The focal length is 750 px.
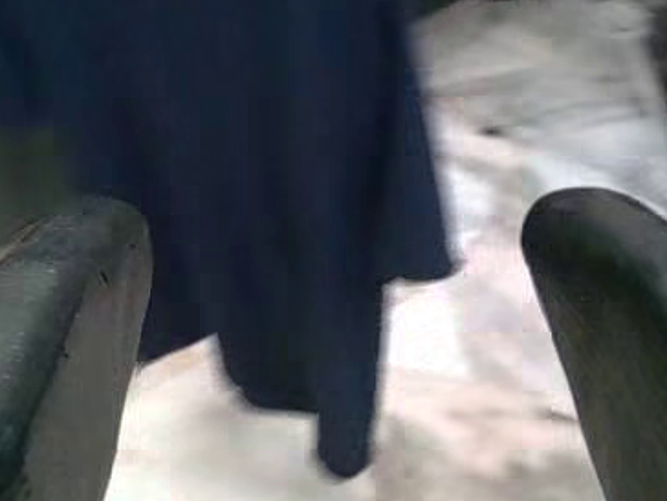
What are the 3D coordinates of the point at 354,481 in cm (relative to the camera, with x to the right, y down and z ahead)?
(2.5, 27.7, 93.5)

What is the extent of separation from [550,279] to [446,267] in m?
0.459

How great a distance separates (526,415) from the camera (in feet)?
3.255

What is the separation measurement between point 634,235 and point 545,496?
91.0 cm

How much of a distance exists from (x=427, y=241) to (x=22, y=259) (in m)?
0.474

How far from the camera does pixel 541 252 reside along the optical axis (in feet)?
0.335

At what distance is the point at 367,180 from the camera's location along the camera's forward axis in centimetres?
54.0

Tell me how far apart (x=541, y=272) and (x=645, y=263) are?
24 millimetres

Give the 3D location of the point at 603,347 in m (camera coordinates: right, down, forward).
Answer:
(0.030, 0.010, 0.085)

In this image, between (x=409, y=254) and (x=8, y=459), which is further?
(x=409, y=254)

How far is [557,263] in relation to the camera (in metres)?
0.097

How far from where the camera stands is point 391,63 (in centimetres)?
46.6

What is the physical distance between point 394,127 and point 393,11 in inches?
3.09

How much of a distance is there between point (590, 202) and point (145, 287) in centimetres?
6.0

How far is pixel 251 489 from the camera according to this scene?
0.929m

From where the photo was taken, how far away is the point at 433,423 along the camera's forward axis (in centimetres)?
98.7

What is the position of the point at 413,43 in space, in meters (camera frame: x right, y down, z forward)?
(0.049, -0.128, 0.457)

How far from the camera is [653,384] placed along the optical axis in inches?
2.95

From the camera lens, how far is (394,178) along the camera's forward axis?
516mm
